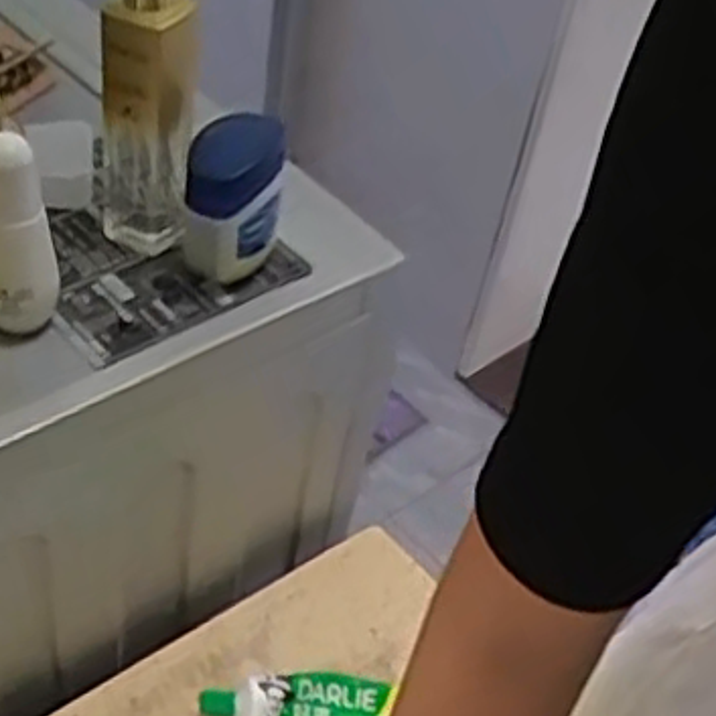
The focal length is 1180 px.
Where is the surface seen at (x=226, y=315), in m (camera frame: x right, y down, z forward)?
(-0.072, -0.023, 0.642)

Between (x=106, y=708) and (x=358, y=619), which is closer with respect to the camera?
(x=106, y=708)

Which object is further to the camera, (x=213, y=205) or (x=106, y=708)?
(x=106, y=708)

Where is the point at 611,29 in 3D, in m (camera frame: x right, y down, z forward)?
(0.303, -0.398, 1.541)

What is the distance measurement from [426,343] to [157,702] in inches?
49.54

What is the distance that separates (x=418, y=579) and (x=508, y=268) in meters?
1.071

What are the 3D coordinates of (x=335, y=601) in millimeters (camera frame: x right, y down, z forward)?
(-15, 164, 787)

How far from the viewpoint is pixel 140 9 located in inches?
23.31

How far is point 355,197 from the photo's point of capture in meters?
1.899

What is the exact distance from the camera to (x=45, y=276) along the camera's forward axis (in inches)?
23.70

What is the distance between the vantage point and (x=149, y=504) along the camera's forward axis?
68.2 cm

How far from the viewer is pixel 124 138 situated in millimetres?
648

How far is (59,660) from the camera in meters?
0.710

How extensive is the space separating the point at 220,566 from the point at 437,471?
1.100 m

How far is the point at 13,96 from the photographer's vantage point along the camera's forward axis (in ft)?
2.526

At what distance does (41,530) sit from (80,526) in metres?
0.031

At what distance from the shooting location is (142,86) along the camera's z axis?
60.4 cm

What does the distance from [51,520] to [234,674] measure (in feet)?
0.624

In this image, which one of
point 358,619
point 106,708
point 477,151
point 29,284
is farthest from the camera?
point 477,151

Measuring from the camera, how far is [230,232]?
2.098 ft

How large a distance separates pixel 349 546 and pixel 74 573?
0.721 feet

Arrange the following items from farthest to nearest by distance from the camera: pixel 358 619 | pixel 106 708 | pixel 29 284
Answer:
pixel 358 619
pixel 106 708
pixel 29 284
